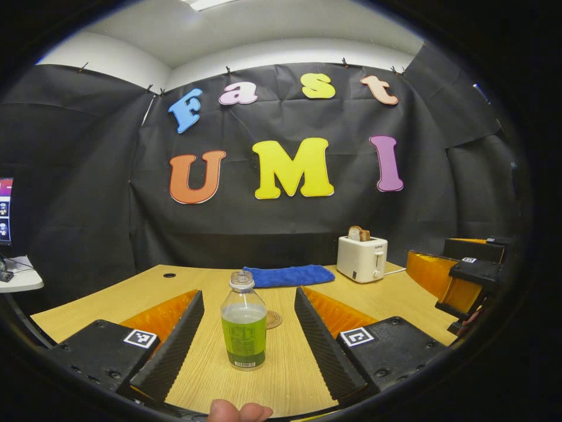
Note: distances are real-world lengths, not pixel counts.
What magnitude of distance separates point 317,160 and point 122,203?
93.9 cm

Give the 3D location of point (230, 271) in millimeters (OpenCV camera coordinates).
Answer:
(-193, 272, 689)

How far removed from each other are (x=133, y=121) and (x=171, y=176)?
532 mm

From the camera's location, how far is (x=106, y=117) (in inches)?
20.86

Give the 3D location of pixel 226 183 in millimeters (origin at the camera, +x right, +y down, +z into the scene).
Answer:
(-227, -133, 763)

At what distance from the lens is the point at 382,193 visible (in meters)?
0.758

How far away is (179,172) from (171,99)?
2.262 ft

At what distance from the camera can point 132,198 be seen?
71.2 centimetres

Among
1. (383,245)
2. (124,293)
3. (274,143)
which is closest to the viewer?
(124,293)

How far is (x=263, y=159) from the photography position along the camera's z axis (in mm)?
771

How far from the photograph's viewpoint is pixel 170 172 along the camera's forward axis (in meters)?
0.780

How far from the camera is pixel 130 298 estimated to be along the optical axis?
0.332 m

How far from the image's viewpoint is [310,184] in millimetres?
752

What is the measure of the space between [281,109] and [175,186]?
0.667 m

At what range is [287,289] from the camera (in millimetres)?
512

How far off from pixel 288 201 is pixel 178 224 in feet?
1.608

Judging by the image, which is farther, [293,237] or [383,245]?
[293,237]

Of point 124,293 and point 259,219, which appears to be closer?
point 124,293

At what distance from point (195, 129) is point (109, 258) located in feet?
2.814

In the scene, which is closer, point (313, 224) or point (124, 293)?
point (124, 293)

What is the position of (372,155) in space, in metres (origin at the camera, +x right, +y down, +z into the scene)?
(0.431, -0.286, 0.761)

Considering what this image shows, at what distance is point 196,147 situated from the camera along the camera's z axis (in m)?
0.802

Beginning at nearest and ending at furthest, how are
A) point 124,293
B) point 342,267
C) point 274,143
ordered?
point 124,293
point 342,267
point 274,143
